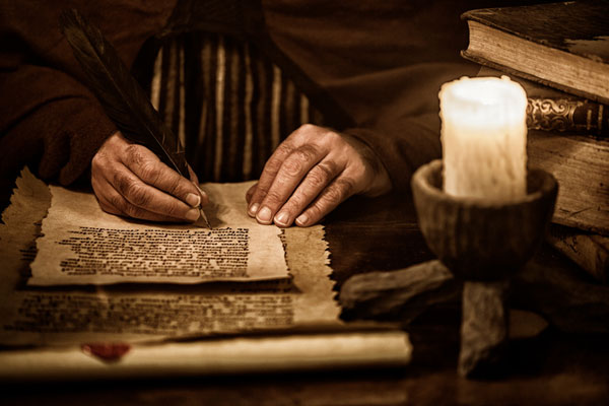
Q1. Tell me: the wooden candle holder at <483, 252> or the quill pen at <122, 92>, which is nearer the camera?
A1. The wooden candle holder

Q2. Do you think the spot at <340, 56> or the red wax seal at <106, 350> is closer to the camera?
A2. The red wax seal at <106, 350>

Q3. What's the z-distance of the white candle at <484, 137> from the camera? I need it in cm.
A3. 87.4 centimetres

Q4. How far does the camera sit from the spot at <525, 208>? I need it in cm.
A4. 86.3 centimetres

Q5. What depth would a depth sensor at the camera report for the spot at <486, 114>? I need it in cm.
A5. 87.0 centimetres

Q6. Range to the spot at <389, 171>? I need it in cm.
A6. 134.0 centimetres

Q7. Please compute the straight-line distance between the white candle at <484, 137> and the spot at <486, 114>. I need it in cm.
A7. 1.9 centimetres

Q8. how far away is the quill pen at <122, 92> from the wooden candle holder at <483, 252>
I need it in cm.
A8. 52.5 centimetres

